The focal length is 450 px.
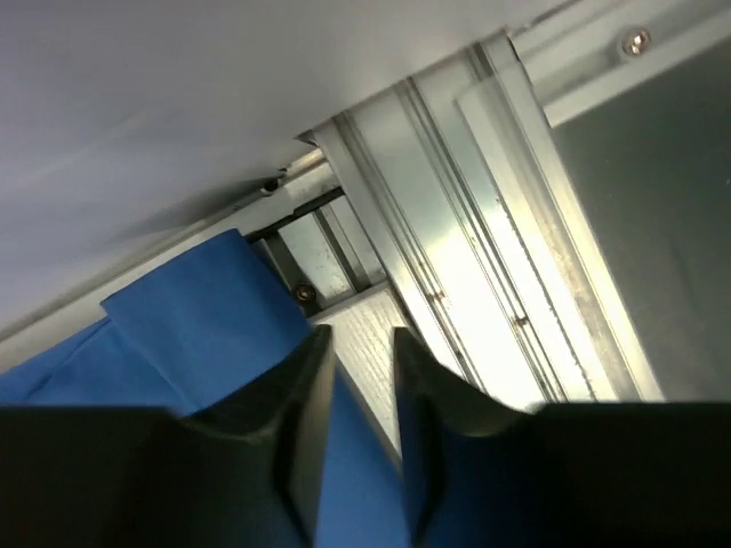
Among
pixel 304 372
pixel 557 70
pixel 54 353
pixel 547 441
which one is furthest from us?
pixel 54 353

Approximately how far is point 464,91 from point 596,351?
13.4cm

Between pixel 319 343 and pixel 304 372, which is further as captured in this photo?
pixel 319 343

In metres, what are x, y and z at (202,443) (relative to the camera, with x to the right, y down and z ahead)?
(-0.015, 0.016, 0.042)

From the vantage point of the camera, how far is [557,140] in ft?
0.623

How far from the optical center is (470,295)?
0.211 metres

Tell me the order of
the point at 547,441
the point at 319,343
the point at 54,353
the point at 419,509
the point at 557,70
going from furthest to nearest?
the point at 54,353, the point at 557,70, the point at 319,343, the point at 419,509, the point at 547,441

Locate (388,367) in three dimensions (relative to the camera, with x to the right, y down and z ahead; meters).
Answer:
(0.014, 0.045, 0.227)

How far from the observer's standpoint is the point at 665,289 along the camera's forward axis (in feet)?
0.660

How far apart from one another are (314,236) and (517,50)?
0.404 feet

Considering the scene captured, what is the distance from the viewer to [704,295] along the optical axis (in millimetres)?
200

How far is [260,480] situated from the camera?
0.057m

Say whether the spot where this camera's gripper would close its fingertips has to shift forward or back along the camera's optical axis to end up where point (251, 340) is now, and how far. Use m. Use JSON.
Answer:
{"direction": "forward", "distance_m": 0.067}

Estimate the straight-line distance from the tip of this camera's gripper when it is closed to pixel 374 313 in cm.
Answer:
7.9

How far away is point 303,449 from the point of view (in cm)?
9.0

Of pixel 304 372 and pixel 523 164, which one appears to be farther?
pixel 523 164

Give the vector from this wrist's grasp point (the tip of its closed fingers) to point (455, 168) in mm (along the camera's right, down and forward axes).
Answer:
(45, -67, 48)

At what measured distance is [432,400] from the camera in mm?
82

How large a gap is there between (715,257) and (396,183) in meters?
0.145

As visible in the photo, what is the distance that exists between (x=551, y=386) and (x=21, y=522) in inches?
8.83

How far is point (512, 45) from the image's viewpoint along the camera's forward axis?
18.2 centimetres

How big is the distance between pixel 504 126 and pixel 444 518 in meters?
0.170

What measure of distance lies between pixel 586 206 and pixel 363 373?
0.435 ft

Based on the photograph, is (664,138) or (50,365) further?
(50,365)

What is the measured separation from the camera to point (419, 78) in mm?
189

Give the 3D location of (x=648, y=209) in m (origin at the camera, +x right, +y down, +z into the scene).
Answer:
(0.126, -0.030, 0.193)

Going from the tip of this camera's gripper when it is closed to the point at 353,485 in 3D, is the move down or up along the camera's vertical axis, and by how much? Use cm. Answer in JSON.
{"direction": "down", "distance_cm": 9.0}
